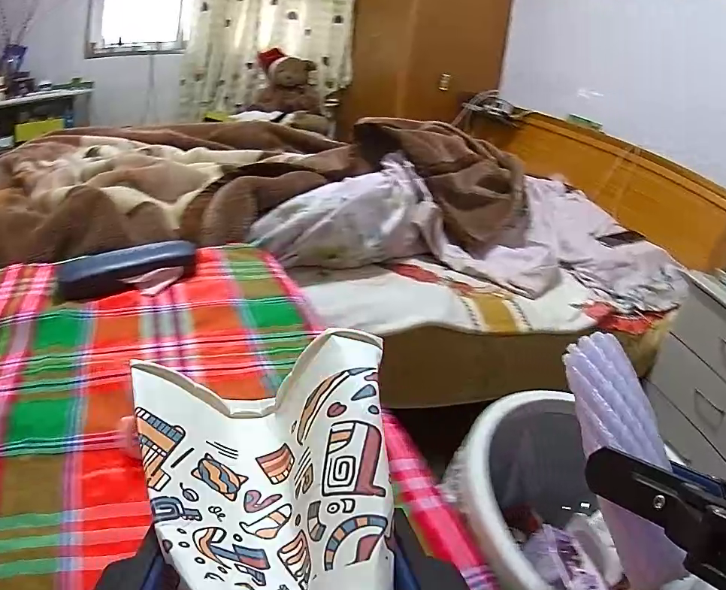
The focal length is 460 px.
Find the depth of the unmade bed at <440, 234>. I'd say 97.0 centimeters.
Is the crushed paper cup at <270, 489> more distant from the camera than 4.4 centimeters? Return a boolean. True
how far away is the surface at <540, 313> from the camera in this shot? Approximately 87.1 centimeters.
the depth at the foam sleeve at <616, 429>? Its depth is about 16.2 centimeters.
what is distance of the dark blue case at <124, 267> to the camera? It's roughly 39.3 centimeters from the lens.
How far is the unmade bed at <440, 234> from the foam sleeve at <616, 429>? Straight line: 82.9 centimeters.
